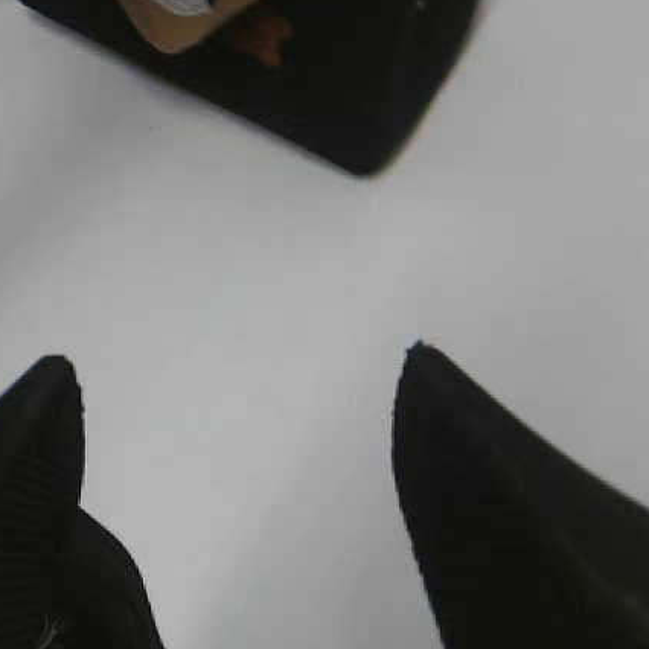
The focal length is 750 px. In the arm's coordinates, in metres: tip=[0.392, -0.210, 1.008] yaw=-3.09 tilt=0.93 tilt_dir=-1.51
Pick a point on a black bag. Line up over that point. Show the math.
Black bag: at (340, 60)
Spot straight below the gripper: (245, 575)
Offset right in the image ≈ 0.049 m
Offset up in the image ≈ 0.217 m
Image right, in the arm's axes = (cos(yaw), sin(yaw)) = (cos(-3.09), sin(-3.09)) = (-0.999, -0.052)
Image up, in the arm's axes = (-sin(yaw), cos(yaw)) = (0.052, -0.999)
Move = offset right × image right + offset up × image up = 0.049 × (-0.999, -0.052) + 0.217 × (0.052, -0.999) = (-0.038, -0.219) m
New position = tip + move = (0.392, -0.210) + (-0.038, -0.219) = (0.354, -0.429) m
Distance to move = √((-0.038)² + (-0.219)²) = 0.222 m
Lined up to begin with (within 0.02 m)? 0.222 ≥ 0.02, so no
